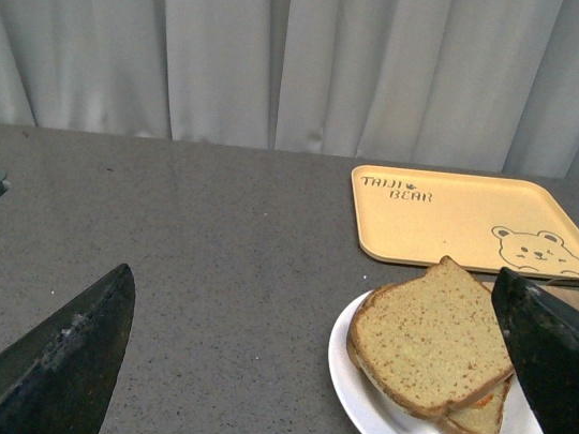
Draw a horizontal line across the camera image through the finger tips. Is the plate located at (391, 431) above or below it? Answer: Below
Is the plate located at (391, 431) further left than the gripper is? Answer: No
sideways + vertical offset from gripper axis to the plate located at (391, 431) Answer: Right 8.2 cm / down 24.6 cm
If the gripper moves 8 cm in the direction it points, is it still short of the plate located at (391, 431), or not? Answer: Yes
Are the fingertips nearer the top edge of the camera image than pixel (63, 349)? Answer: Yes
